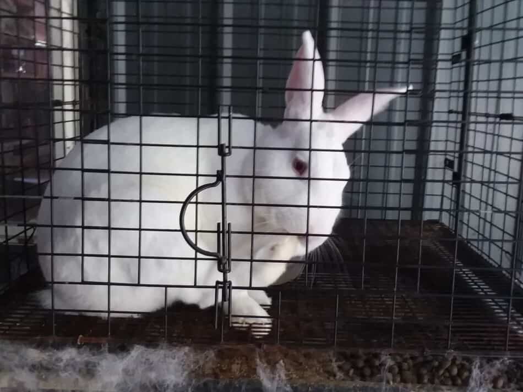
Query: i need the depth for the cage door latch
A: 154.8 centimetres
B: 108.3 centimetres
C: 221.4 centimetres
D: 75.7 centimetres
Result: D
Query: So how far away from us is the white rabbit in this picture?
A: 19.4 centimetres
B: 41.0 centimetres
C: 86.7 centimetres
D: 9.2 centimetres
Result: C
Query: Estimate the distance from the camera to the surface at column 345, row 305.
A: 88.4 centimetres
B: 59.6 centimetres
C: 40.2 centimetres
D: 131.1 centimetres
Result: A
